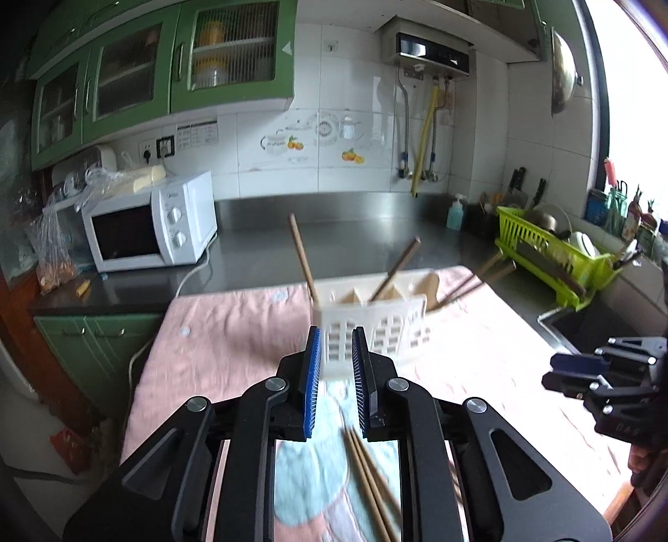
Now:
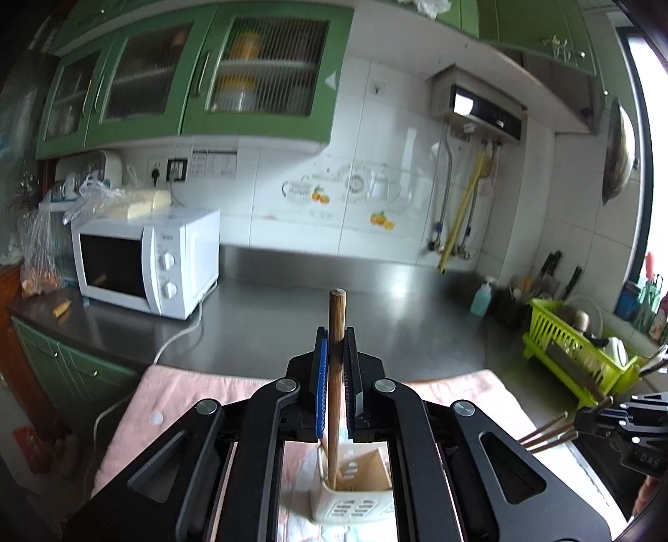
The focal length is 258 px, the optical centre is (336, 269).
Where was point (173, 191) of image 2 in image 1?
[166, 165]
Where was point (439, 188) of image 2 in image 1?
[400, 122]
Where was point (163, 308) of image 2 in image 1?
[176, 257]
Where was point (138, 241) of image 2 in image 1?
[148, 205]
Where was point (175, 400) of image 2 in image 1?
[198, 315]
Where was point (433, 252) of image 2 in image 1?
[404, 178]
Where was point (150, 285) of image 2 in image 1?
[162, 240]
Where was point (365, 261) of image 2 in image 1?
[343, 194]
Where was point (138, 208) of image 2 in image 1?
[140, 182]
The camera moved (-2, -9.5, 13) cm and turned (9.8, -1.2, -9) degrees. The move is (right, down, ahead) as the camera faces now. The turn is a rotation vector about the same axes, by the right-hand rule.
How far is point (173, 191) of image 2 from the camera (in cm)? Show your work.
Same point in image 1: (166, 165)
Lens distortion: too large to triangulate
Depth by eye ≈ 77.5 cm
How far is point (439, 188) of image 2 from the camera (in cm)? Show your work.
Same point in image 1: (400, 122)
Lens distortion: too large to triangulate
Depth by eye ≈ 92.3 cm
